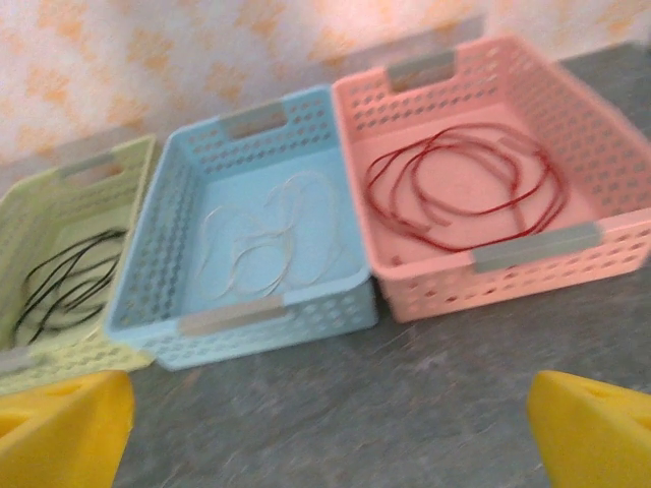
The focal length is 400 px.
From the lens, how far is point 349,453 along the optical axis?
10.84 inches

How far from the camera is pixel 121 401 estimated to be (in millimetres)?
89

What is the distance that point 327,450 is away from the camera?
11.03 inches

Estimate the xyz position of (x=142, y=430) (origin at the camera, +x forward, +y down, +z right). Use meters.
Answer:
(0.327, 0.158, -0.155)

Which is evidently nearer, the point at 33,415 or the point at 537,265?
the point at 33,415

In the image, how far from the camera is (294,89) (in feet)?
1.738

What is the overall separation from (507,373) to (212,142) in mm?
410

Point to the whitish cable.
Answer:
[259,244]

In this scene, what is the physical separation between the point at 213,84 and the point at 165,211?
0.648 ft

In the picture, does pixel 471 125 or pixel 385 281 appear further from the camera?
pixel 471 125

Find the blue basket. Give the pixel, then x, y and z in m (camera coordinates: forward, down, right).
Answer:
(163, 239), at (0.405, -0.001, -0.170)

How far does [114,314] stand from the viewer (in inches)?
12.14

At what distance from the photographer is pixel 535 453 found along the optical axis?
0.247 meters

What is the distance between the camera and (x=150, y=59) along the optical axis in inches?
19.15

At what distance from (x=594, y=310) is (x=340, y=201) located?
25.7 cm

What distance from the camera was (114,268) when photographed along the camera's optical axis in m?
0.462

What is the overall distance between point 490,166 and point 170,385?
378 mm

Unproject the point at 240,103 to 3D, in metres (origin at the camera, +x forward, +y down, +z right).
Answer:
(0.536, -0.186, -0.120)

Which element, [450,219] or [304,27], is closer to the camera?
[450,219]
